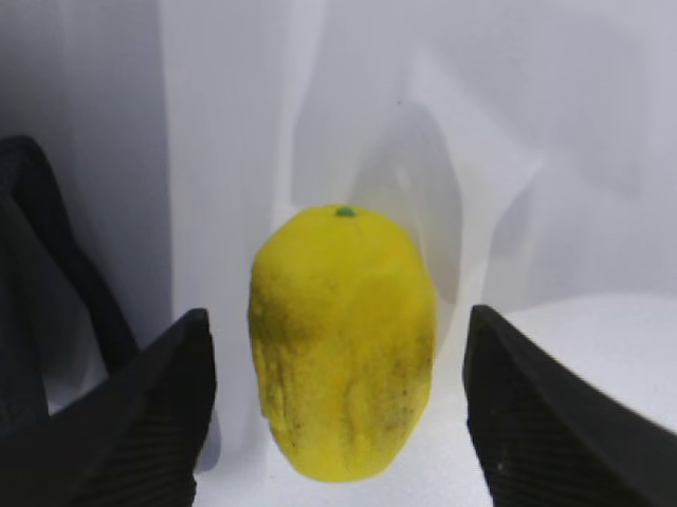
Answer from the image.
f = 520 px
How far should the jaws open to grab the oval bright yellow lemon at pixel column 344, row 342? 4.6 cm or so.
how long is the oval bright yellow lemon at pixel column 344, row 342 Maybe 6.7 cm.
